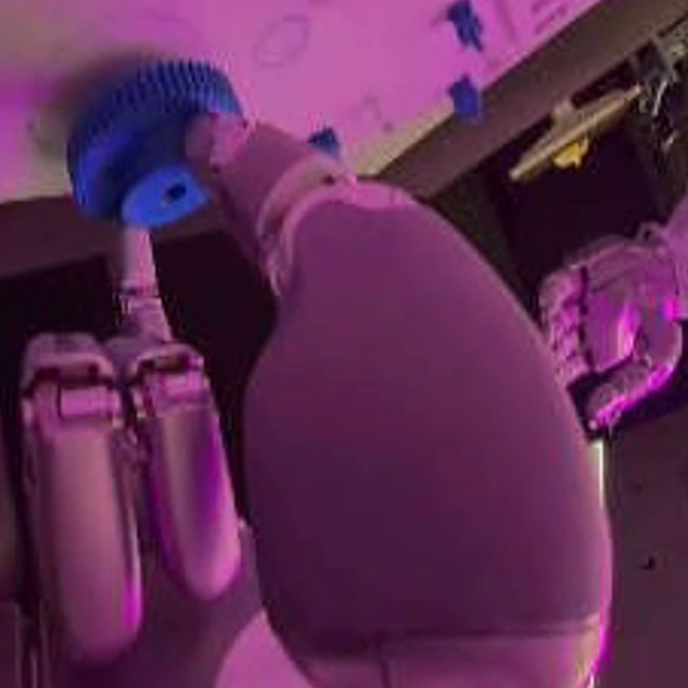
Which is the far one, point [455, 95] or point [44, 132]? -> point [455, 95]
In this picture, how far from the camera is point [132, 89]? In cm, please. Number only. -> 9.9
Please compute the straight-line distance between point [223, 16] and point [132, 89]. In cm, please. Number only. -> 3.5
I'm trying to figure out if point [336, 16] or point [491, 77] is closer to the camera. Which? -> point [336, 16]
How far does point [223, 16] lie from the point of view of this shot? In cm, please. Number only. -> 10.7
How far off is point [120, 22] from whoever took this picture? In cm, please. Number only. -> 8.5
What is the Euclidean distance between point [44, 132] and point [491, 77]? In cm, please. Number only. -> 32.5
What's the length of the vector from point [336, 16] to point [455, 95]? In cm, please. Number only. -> 16.9
